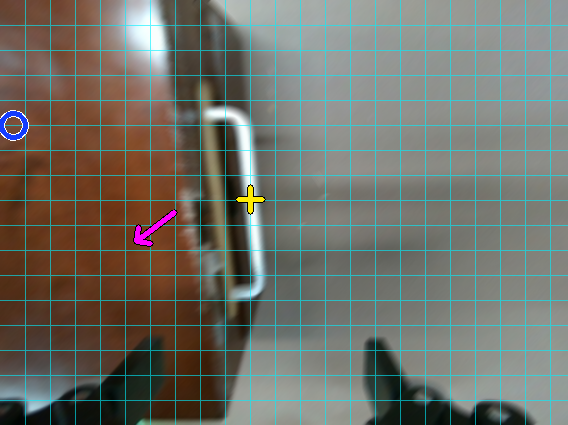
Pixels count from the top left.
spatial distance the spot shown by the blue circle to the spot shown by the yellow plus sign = 165 mm
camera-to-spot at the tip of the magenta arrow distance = 242 mm
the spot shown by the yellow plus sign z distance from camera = 276 mm
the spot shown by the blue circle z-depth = 222 mm
